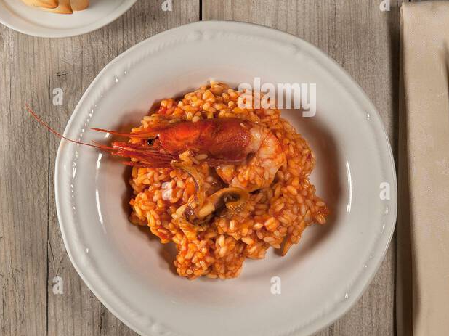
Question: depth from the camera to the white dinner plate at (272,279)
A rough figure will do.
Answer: Approximately 0.57 metres.

